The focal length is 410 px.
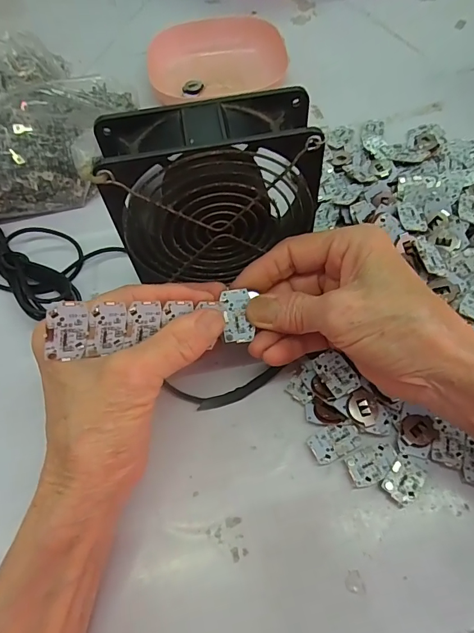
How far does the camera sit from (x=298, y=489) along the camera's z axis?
0.23 meters

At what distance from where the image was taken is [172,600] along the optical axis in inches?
8.22

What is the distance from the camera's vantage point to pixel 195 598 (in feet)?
0.69

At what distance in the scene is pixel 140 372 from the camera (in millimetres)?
185

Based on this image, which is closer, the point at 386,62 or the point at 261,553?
the point at 261,553

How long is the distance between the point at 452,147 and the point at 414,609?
12.96 inches

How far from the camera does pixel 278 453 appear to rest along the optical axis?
0.789 feet

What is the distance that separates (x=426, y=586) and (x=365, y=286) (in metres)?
0.15

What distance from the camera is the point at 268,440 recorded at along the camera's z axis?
0.802 feet

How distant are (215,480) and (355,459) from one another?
8.0 centimetres

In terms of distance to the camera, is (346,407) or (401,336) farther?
(346,407)

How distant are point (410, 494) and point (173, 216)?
0.20 meters

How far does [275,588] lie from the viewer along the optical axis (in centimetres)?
20.9

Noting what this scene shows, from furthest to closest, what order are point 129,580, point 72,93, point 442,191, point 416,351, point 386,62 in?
point 386,62 > point 72,93 > point 442,191 > point 129,580 > point 416,351

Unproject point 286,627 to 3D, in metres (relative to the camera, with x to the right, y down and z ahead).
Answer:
(0.024, 0.151, 0.200)

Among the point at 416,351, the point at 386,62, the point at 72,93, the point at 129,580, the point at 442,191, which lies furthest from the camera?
the point at 386,62

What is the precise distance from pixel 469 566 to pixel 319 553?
75 mm

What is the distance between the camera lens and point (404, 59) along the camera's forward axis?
436 millimetres

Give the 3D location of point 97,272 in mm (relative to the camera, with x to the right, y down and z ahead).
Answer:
(-108, -34, 320)

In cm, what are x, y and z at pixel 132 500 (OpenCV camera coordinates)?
(-5.8, 10.2, 23.0)

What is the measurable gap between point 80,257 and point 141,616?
0.24 m

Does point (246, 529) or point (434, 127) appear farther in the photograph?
point (434, 127)

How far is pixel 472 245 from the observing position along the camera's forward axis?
0.910 feet
